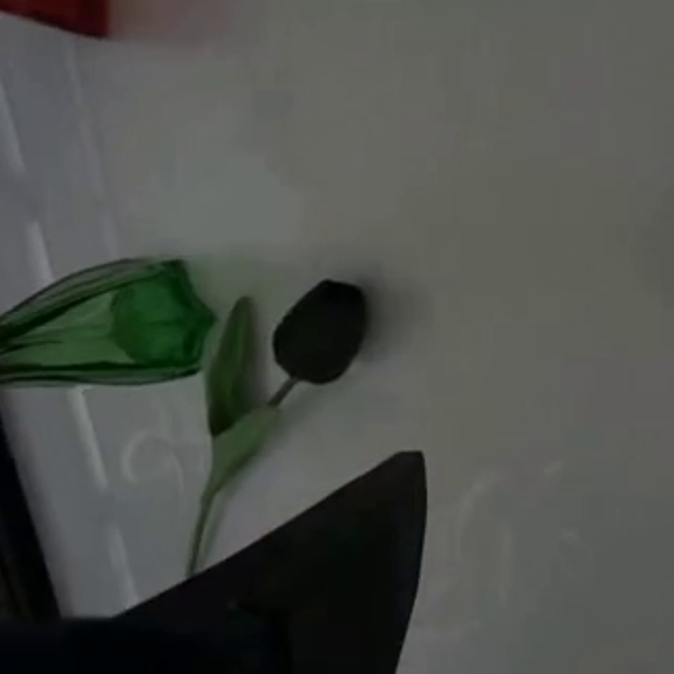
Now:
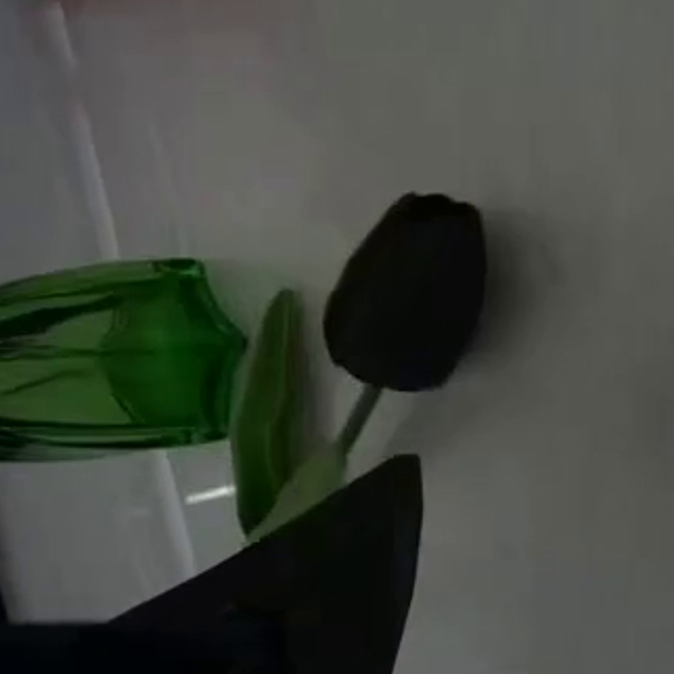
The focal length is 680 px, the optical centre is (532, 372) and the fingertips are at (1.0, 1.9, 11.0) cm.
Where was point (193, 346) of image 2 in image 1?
[178, 320]
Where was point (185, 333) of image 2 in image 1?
[173, 312]
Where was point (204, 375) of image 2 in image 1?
[184, 338]
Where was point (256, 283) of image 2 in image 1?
[221, 272]
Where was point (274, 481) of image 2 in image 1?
[234, 410]
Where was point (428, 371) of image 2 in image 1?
[329, 374]
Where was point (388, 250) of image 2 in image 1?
[312, 315]
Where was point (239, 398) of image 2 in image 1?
[209, 358]
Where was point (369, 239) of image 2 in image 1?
[302, 305]
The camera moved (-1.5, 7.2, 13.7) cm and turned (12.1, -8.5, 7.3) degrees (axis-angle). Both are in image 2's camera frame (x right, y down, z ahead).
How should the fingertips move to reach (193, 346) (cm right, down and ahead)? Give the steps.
In image 1: (178, 320)
Lens distortion: small
Corrected for the turn = (178, 320) rotated by (-12.1, 8.5, -7.3) degrees = (300, 500)
Shift in y = 500 - 346 = 154 px
Pixels from centre = 500 - 372 = 128 px
Depth = (focal length * move down - pixels from centre * move ahead) / shift = (680 * 7.2 - 128 * 13.7) / 154 = (4896 - 1753.6) / 154 = 3142.4 / 154 = 20.4 cm
Right of the camera = (x - centre x) * depth / focal length = (193 - 532) * 20.4 / 680 = -10.2 cm
Down from the camera = (y - centre y) * depth / focal length = (346 - 372) * 20.4 / 680 = -0.8 cm
Offset = (right, down, depth) - fingertips = (-10.2, -0.8, 20.4) - (1.0, 1.9, 11.0) = (-11.2, -2.7, 9.4) cm
Between the fingers? no
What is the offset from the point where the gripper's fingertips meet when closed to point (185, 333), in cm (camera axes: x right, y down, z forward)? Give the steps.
In image 1: (173, 312)
Lens distortion: small
Corrected for the turn = (173, 312) rotated by (-12.1, 8.5, -7.3) degrees = (295, 493)
Shift in y = 493 - 333 = 160 px
Pixels from centre = 493 - 372 = 121 px
Depth = (focal length * move down - pixels from centre * move ahead) / shift = (680 * 7.2 - 121 * 13.7) / 160 = (4896 - 1657.7) / 160 = 3238.3 / 160 = 20.2 cm
Right of the camera = (x - centre x) * depth / focal length = (185 - 532) * 20.2 / 680 = -10.3 cm
Down from the camera = (y - centre y) * depth / focal length = (333 - 372) * 20.2 / 680 = -1.2 cm
Offset = (right, down, depth) - fingertips = (-10.3, -1.2, 20.2) - (1.0, 1.9, 11.0) = (-11.3, -3.1, 9.2) cm
Between the fingers? no
